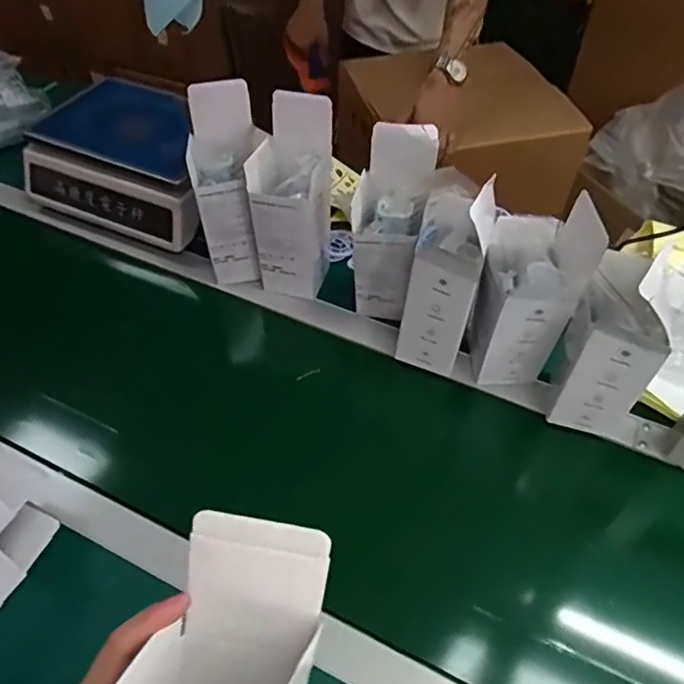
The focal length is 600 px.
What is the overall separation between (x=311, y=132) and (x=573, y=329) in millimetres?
370

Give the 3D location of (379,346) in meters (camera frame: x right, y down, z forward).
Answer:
(0.054, 0.006, 0.861)

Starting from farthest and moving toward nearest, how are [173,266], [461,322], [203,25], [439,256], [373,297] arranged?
[203,25] > [173,266] > [373,297] > [461,322] > [439,256]

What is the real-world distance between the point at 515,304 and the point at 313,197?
259mm

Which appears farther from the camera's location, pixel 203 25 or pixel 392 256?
pixel 203 25

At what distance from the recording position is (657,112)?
1513 mm

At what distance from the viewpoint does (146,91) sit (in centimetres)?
95.8

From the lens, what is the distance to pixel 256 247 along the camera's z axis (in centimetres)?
75.3

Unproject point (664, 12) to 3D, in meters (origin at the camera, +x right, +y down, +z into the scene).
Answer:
(0.818, -0.836, 1.532)

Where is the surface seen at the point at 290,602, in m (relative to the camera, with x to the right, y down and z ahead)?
(-0.027, 0.136, 0.315)

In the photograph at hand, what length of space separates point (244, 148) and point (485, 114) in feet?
1.86

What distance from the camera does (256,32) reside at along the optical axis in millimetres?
1463

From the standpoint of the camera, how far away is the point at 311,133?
68.2 cm

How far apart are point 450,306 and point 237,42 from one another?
45.24 inches

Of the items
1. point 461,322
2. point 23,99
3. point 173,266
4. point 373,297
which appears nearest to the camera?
point 461,322

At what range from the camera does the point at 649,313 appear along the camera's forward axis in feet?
1.72

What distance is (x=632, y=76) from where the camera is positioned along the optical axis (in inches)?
64.85

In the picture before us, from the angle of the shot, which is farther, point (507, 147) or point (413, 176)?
point (507, 147)

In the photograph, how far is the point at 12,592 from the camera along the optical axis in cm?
56.4

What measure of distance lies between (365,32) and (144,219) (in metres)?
0.79

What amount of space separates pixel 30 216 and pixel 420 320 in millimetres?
658

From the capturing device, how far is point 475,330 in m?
0.71
